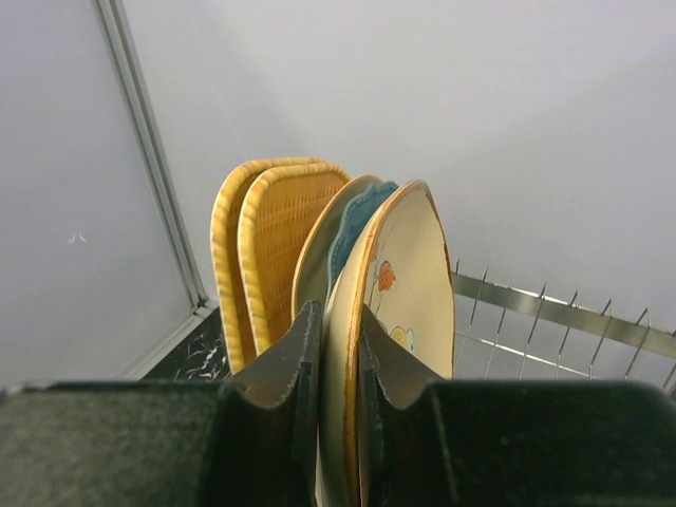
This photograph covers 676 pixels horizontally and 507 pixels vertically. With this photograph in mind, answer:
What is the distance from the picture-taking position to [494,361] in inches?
27.37

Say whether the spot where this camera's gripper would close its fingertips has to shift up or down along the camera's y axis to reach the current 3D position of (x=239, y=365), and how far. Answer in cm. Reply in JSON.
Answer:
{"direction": "down", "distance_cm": 5.8}

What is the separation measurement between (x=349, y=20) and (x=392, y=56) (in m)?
0.069

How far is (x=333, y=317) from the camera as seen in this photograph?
0.119 meters

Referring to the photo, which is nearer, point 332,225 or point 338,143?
point 332,225

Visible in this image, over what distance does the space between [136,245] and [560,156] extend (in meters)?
0.736

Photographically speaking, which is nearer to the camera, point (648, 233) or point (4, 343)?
point (648, 233)

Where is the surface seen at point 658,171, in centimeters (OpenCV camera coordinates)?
(33.9, -9.3, 43.8)

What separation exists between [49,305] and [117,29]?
1.514 feet

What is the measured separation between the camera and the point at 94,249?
2.379 ft

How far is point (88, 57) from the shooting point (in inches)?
24.86

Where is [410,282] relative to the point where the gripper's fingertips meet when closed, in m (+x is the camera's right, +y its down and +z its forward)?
(0.038, -0.006, 0.073)

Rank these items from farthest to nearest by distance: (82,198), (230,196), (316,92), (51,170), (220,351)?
1. (220,351)
2. (82,198)
3. (51,170)
4. (316,92)
5. (230,196)

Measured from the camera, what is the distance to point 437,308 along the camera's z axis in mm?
238

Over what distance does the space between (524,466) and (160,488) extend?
2.6 centimetres

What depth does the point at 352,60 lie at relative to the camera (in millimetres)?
523

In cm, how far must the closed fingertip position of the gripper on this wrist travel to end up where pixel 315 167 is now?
22.8

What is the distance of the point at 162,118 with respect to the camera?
73.0 centimetres

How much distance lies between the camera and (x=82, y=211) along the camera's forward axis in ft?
2.262

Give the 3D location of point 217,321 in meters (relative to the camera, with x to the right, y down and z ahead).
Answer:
(-0.276, 0.140, 0.911)

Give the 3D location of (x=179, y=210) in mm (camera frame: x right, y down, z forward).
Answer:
(-336, -97, 849)

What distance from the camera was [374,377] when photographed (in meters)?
0.081

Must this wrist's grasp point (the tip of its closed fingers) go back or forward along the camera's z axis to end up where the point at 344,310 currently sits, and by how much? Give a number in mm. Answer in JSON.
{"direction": "back", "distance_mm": 35}

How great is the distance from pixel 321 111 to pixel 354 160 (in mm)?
82

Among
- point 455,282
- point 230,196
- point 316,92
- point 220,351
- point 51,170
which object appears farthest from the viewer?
point 220,351

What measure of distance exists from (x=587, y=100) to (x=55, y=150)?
0.724 metres

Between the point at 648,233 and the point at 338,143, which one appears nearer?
the point at 648,233
